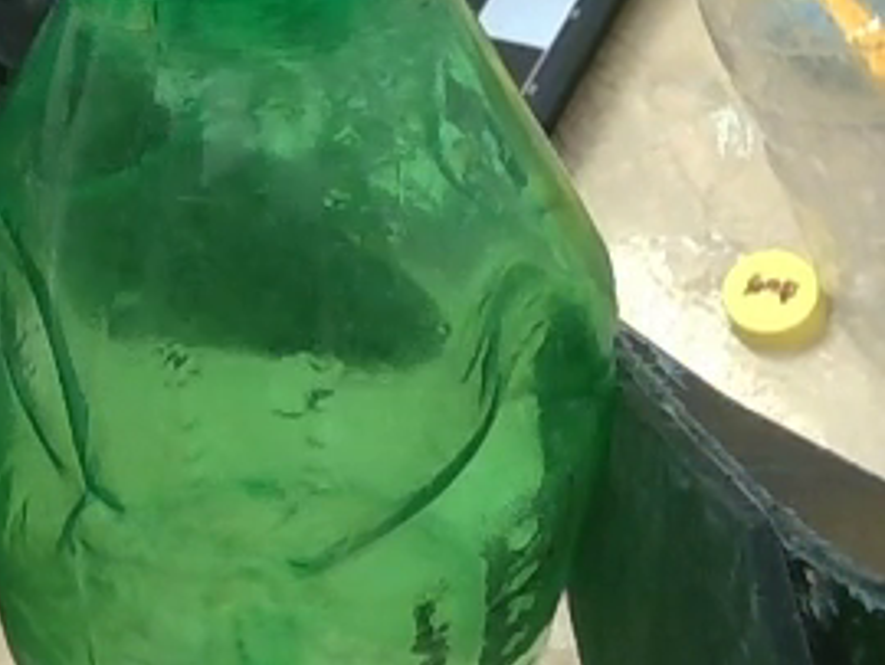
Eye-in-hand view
Q1. Reading the objects left to right like words in a sentence, does the bottle at (286, 319) come before or after the yellow cap at (775, 303)?
A1. before

Q2. If you pull the yellow cap at (775, 303) toward the centre of the photo, on which side of it are you, left or right?
A2. left

Q3. Want the bottle at (286, 319) farther from the image centre? Push it from which side, left or right?
A3. right

Q4. If a sensor reports each object's distance from the lens in meters, which reading would be lower, the bottle at (286, 319) or the yellow cap at (775, 303)?
A4. the bottle

